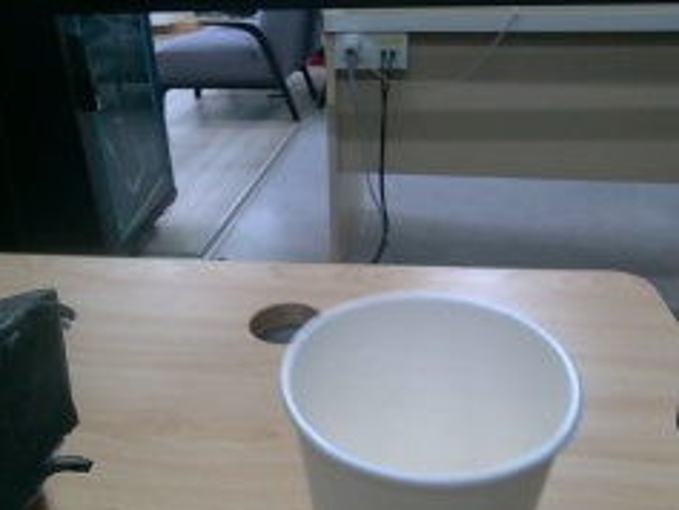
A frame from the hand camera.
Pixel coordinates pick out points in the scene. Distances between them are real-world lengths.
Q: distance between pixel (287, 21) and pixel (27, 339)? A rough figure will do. Estimated: 3.5 metres.
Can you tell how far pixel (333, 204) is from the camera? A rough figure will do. Maybe 1.7 metres.
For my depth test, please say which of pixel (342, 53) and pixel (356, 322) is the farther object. I think pixel (342, 53).
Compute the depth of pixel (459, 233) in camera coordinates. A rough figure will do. The camera is 2.1 metres from pixel (459, 233).
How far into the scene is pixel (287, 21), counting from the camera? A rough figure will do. About 3.4 metres from the camera.
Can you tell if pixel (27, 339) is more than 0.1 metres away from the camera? no
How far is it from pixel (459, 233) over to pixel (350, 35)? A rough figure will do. 0.8 metres
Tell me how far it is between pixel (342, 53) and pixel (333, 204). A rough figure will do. About 0.4 metres, straight-line.
